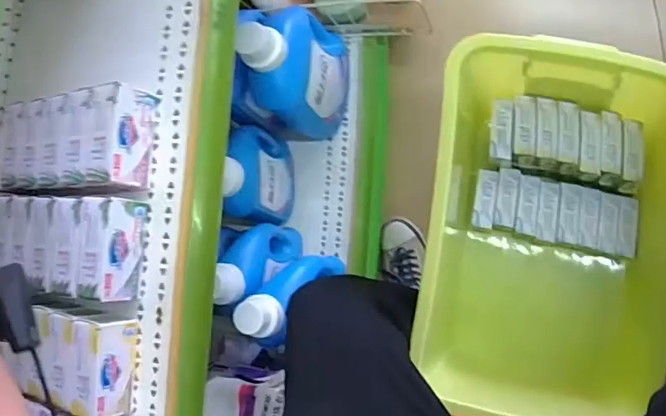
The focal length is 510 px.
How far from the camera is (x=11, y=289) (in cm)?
33.9

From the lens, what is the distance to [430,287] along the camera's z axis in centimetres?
65.5

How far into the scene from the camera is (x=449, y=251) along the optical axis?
0.90 m

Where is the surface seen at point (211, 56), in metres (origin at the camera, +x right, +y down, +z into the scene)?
(-0.117, -0.157, 0.500)

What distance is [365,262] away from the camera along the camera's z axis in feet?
2.72

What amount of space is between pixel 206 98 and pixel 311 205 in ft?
1.27

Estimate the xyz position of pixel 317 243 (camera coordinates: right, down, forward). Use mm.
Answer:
(-26, 57, 841)

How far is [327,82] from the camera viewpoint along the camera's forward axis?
763 millimetres

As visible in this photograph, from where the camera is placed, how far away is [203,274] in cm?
48.0

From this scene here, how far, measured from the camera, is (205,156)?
48.7 centimetres

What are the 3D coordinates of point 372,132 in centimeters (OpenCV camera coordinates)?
(6.8, -12.6, 85.6)

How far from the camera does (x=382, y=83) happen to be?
2.868 feet

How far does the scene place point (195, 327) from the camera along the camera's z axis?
0.47 metres
